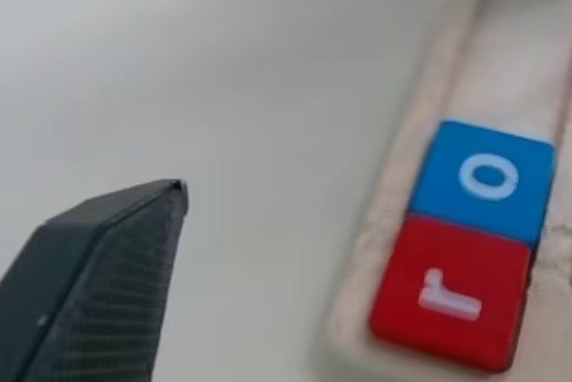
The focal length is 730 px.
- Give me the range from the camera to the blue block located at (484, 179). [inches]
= 7.6
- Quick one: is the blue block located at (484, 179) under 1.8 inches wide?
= yes
